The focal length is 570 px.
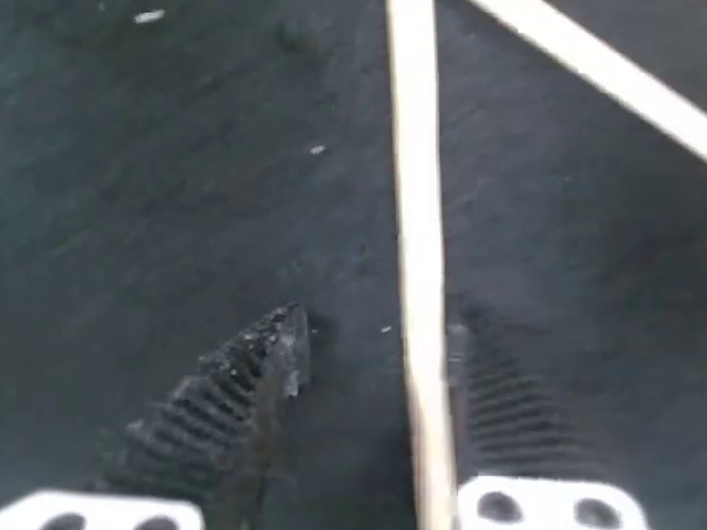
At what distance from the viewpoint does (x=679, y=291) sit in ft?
0.409

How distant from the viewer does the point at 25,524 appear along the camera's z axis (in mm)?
73

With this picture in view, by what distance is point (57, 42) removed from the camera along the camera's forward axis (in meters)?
0.107

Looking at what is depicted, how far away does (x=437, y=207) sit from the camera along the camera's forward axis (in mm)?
120

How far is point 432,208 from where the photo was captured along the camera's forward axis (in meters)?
0.120

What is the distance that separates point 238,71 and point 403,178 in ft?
0.127

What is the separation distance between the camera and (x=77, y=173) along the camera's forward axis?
113 millimetres

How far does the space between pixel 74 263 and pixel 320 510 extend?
78 millimetres

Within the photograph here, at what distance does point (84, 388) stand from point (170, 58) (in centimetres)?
7.4

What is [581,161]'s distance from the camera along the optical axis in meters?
0.116

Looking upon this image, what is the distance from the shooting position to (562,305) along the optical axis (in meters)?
0.125

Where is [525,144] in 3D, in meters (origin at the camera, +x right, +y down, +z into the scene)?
(0.035, -0.024, 0.115)

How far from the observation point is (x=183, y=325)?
12.3 cm

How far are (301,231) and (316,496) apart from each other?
6.4 centimetres

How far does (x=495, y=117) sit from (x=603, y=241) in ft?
0.115

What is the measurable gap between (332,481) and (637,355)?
7.5 centimetres

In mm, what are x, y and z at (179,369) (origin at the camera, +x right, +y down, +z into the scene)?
(-38, 23, 126)

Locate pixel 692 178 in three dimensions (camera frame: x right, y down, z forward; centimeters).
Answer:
(7.0, -1.8, 11.9)
